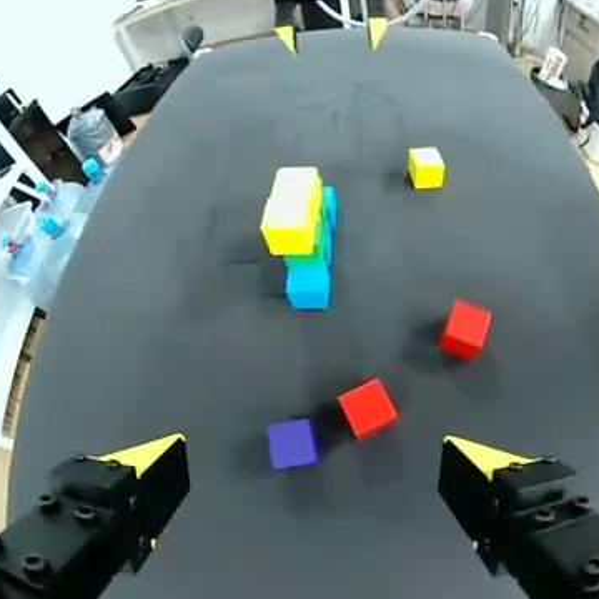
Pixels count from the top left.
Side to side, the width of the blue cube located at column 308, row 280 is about 0.03 m.
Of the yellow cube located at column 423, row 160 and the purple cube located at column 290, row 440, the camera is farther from the yellow cube.
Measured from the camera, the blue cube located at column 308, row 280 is 0.27 m away.
